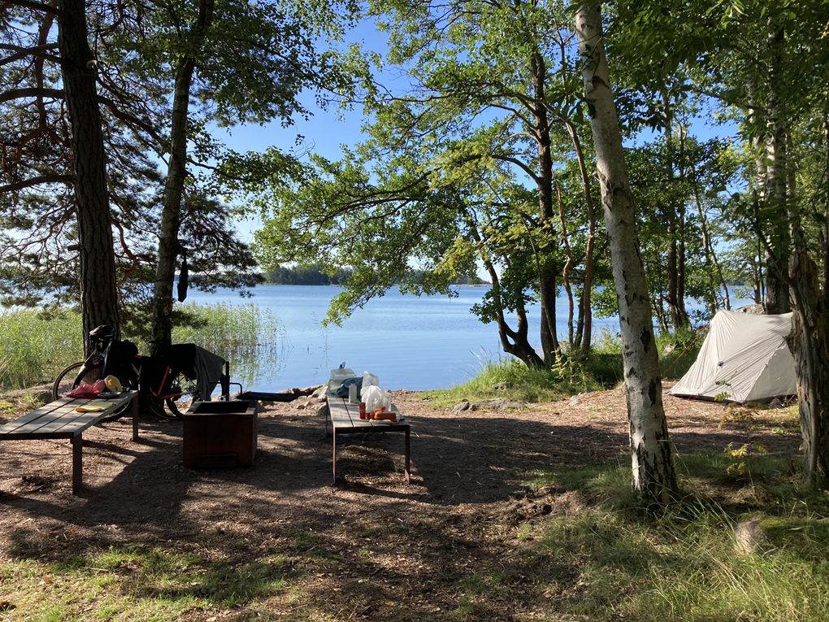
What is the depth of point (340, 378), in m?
6.426
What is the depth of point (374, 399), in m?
4.633
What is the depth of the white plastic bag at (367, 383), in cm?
515.2
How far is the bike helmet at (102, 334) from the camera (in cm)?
580.5
